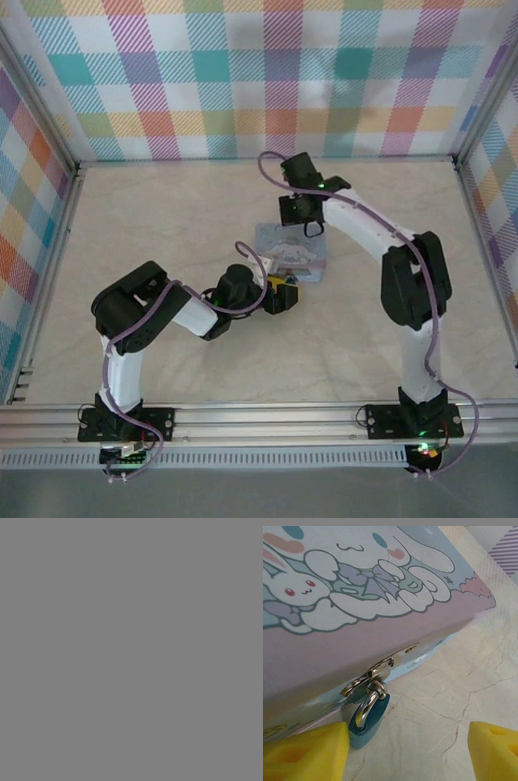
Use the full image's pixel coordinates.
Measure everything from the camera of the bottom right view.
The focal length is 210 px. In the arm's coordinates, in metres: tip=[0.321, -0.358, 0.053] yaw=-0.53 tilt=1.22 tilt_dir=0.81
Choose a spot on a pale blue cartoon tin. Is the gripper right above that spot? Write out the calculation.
Pale blue cartoon tin: pixel (346, 632)
Where the gripper would land: (375, 751)
Error right in the image ≈ -0.044 m
Error up in the image ≈ 0.004 m
Image right, in the arm's axes = (cos(yaw), sin(yaw)) = (cos(-0.53), sin(-0.53)) = (0.863, -0.506)
Image up, in the arm's axes = (-sin(yaw), cos(yaw)) = (0.506, 0.863)
Move = error right × image right + error up × image up = -0.044 × (0.863, -0.506) + 0.004 × (0.506, 0.863) = (-0.036, 0.026) m
Target = tip + move = (0.321, -0.358) + (-0.036, 0.026) = (0.285, -0.332) m
Length of the move = √((-0.036)² + 0.026²) = 0.044 m
Lined up (within 0.02 m)? 0.044 ≥ 0.02, so no
